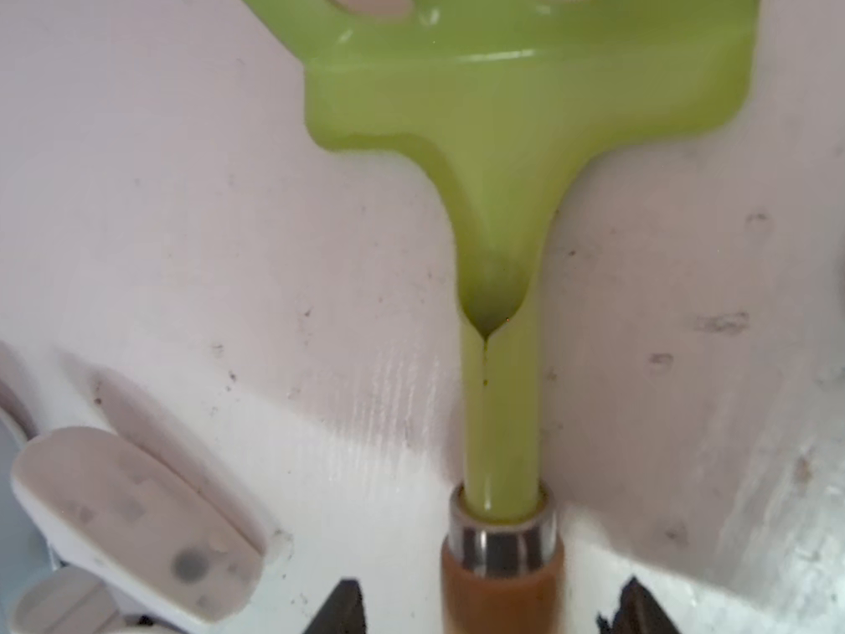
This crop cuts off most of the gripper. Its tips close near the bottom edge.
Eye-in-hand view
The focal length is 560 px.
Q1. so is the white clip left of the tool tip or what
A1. yep

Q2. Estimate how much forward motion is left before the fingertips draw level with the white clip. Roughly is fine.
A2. 22 millimetres

